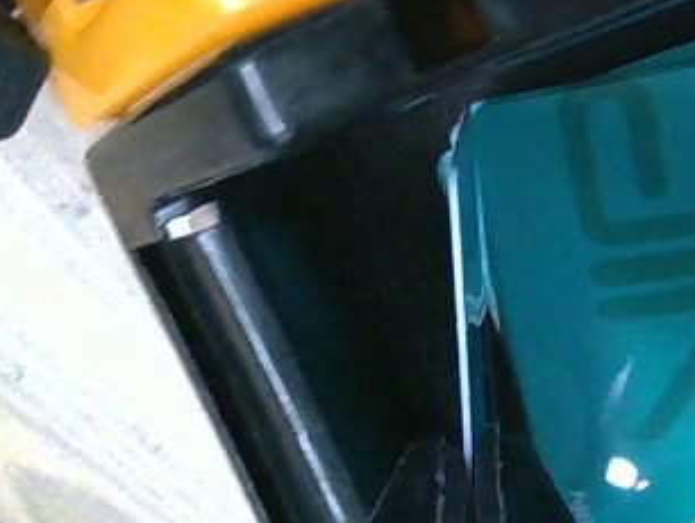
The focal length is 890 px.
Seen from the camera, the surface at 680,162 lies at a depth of 12.2 centimeters.
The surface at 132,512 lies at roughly 17.5 centimeters from the camera.
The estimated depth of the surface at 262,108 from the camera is 7.0 centimeters.
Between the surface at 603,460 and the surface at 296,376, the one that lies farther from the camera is the surface at 603,460.
